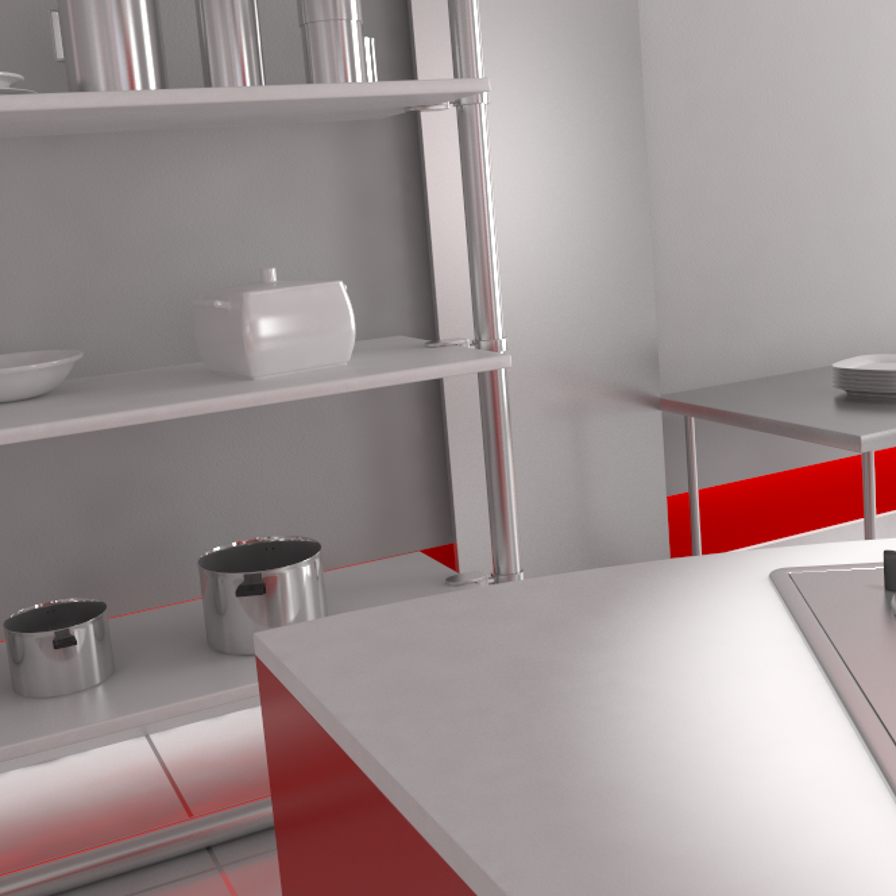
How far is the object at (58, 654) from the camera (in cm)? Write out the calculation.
Edges: (6, 648), (112, 648)
Actual size ≈ 19.2 cm
Size in pixels = 112 - 6 = 106 px
Focal length ≈ 1200 px
Distance = focal length × actual size / size in pixels = 1200 × 19.2 / 106 = 217.4 cm
